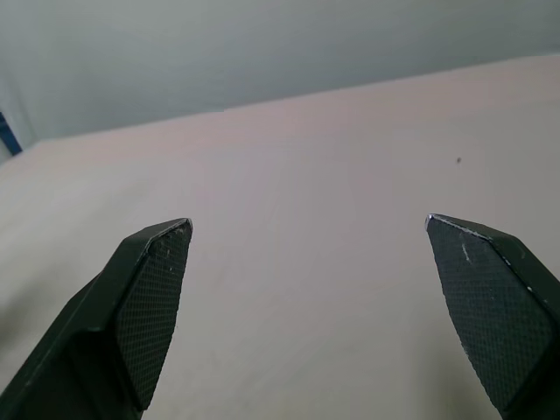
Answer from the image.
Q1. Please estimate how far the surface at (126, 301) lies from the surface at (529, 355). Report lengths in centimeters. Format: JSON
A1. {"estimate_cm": 7.3}

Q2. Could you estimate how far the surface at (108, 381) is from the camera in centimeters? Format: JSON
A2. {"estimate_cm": 6.1}

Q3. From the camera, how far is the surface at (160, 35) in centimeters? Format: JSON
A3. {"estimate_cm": 85.3}

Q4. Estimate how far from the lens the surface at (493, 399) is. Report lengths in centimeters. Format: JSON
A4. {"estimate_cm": 7.1}

